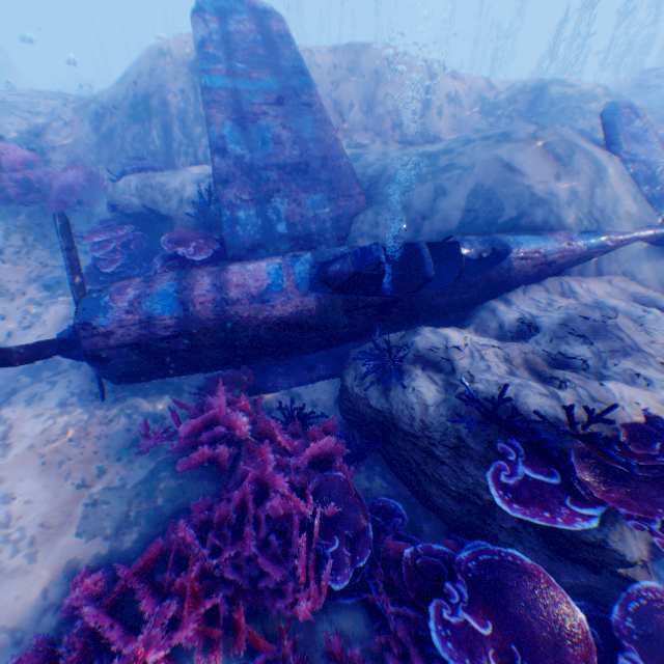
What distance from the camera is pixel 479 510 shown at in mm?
3400

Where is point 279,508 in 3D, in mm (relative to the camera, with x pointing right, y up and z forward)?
(-513, -1731, 3248)

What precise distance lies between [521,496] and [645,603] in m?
1.57

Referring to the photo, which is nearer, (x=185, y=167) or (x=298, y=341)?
(x=298, y=341)

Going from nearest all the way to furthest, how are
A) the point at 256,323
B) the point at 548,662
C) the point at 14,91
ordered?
the point at 548,662, the point at 256,323, the point at 14,91

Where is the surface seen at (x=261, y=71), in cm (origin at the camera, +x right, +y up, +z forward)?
(-133, 496, 631)

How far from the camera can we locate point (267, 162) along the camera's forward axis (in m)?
5.91

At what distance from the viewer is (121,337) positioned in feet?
13.0

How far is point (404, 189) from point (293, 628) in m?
6.05

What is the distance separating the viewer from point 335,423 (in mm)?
4672

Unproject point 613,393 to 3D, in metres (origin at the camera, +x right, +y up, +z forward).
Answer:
(2.49, -0.55, 2.93)

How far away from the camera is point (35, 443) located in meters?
4.15

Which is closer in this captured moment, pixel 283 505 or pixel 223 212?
pixel 283 505

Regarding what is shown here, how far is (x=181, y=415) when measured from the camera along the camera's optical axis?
459cm

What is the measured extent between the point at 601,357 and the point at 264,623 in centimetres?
419

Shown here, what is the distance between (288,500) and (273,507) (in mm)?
281

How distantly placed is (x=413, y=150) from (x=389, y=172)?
3.24ft

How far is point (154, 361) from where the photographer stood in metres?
4.18

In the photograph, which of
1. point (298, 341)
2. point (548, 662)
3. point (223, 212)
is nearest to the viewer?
point (548, 662)

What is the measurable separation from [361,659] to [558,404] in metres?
2.73

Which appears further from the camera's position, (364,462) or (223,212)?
(223,212)

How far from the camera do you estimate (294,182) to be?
19.4 feet

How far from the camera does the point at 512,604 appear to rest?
2480 millimetres
